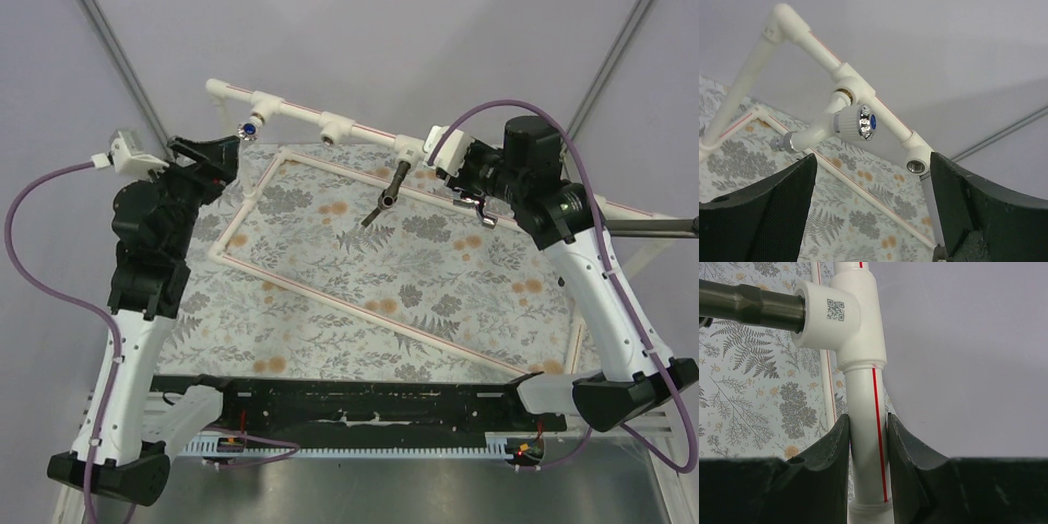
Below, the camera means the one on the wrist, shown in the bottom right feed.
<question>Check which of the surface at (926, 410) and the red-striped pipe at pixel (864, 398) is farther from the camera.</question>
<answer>The surface at (926, 410).</answer>
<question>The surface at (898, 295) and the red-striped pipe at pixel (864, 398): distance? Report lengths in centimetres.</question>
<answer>Around 50.0 cm.</answer>
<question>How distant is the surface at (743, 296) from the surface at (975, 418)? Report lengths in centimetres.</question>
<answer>Around 57.8 cm.</answer>
